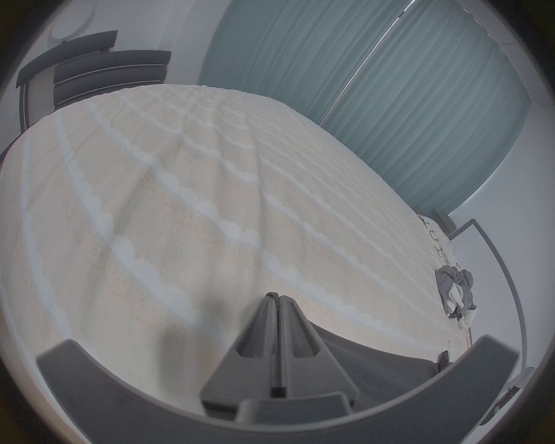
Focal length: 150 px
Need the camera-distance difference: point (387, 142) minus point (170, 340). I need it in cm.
102.2 cm
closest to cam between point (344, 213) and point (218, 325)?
Point (218, 325)
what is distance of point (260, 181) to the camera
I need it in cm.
19.6 cm
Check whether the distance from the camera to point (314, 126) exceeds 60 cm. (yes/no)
Yes
